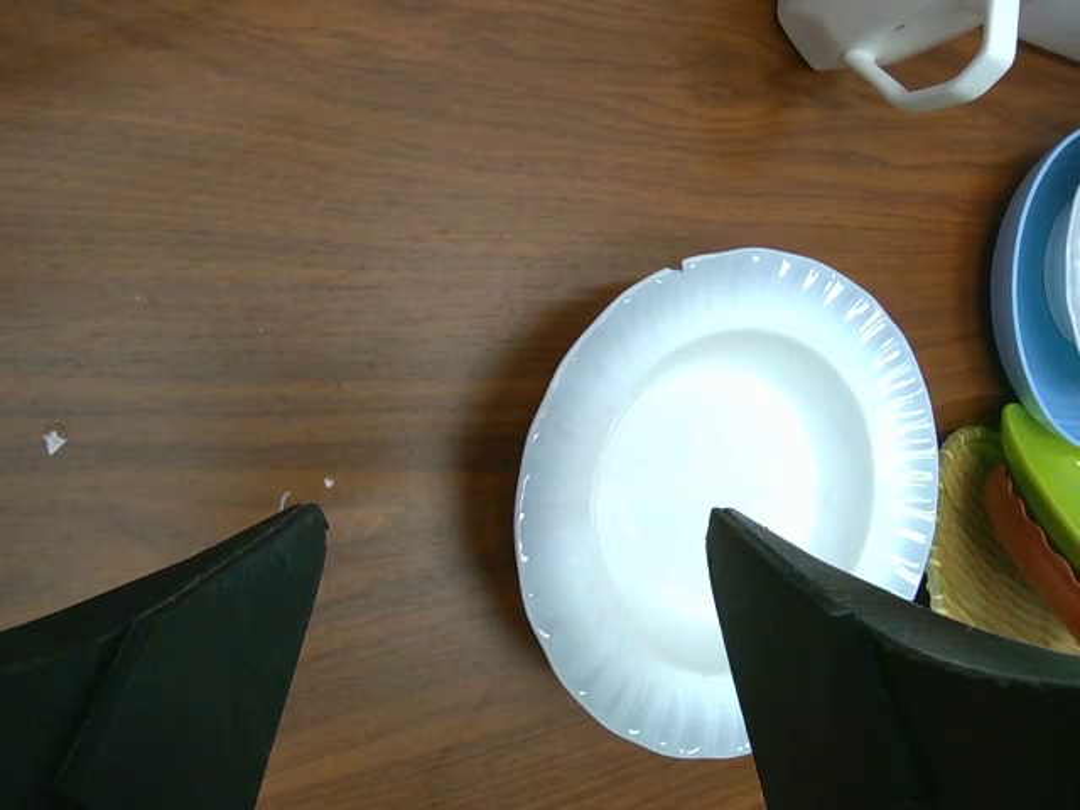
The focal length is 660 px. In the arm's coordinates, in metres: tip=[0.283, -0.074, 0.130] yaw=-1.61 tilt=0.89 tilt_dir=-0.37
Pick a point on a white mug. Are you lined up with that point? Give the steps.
White mug: at (861, 34)
Going straight down, the gripper lands at: (414, 469)
Gap right in the picture ≈ 0.183 m
Gap up in the picture ≈ 0.186 m
Picture right, in the arm's axes = (cos(yaw), sin(yaw)) = (cos(-1.61), sin(-1.61)) = (-0.039, -0.999)
Picture up, in the arm's axes = (-sin(yaw), cos(yaw)) = (0.999, -0.039)
Move = gap right × picture right + gap up × picture up = 0.183 × (-0.039, -0.999) + 0.186 × (0.999, -0.039) = (0.179, -0.190) m
Target = tip + move = (0.283, -0.074) + (0.179, -0.190) = (0.462, -0.264) m
Distance to move = √(0.179² + (-0.190)²) = 0.261 m
Lined up (within 0.02 m)? 0.261 ≥ 0.02, so no
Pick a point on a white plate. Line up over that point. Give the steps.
White plate: at (745, 380)
Going straight down, the gripper lands at: (414, 469)
Gap right in the picture ≈ 0.143 m
Gap up in the picture ≈ 0.037 m
Picture right, in the arm's axes = (cos(yaw), sin(yaw)) = (cos(-1.61), sin(-1.61)) = (-0.039, -0.999)
Picture up, in the arm's axes = (-sin(yaw), cos(yaw)) = (0.999, -0.039)
Move = gap right × picture right + gap up × picture up = 0.143 × (-0.039, -0.999) + 0.037 × (0.999, -0.039) = (0.031, -0.144) m
Target = tip + move = (0.283, -0.074) + (0.031, -0.144) = (0.314, -0.218) m
Distance to move = √(0.031² + (-0.144)²) = 0.147 m
Lined up already (within 0.02 m)? 0.147 ≥ 0.02, so no
